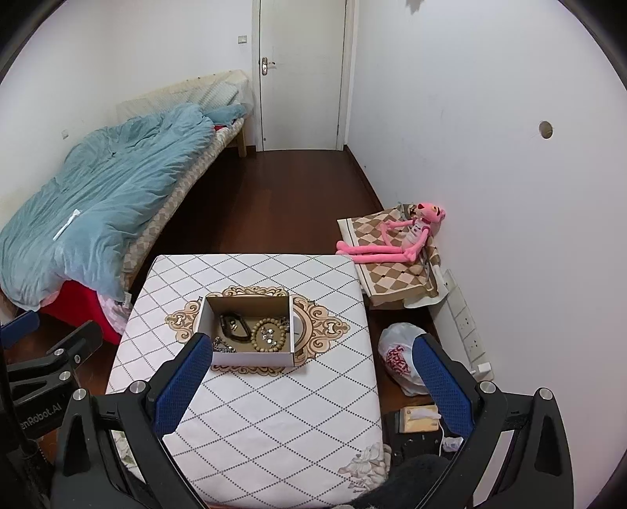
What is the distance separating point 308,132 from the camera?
7.472ft

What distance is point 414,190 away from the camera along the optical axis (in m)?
1.057

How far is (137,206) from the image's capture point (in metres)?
0.657

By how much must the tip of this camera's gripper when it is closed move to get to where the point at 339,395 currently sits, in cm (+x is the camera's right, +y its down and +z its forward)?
(5.1, 20.1, 27.0)

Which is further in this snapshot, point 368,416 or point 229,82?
point 229,82

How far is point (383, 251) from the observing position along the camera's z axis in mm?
978

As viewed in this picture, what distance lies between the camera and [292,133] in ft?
7.487

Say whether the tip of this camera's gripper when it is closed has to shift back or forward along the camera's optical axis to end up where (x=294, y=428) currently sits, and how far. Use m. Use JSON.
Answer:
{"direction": "forward", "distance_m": 0.224}

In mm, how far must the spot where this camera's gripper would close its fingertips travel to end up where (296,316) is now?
395

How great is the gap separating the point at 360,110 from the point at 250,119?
1.120 metres

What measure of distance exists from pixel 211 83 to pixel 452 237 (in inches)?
93.00

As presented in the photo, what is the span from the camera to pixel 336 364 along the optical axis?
442mm

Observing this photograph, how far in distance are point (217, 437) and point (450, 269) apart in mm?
885

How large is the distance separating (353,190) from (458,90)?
1.288 metres

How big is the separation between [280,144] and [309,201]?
1.143 m

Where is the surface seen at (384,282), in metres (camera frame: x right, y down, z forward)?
(0.277, 0.060, 0.893)

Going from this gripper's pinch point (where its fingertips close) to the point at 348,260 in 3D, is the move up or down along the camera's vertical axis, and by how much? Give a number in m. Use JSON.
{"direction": "up", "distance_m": 0.052}

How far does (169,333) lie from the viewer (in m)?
0.464

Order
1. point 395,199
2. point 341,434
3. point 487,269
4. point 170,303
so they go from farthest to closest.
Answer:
point 395,199, point 487,269, point 170,303, point 341,434

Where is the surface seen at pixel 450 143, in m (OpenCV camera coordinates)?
(0.516, -0.457, 0.701)

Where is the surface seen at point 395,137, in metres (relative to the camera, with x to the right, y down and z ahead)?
(0.477, -0.738, 1.180)

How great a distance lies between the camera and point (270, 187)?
1820mm

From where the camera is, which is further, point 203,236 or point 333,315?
point 203,236

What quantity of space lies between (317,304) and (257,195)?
55.31 inches

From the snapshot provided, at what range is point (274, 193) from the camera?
5.749 ft

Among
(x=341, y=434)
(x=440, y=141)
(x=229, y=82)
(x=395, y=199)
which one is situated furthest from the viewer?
(x=229, y=82)

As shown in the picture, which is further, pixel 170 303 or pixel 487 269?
pixel 487 269
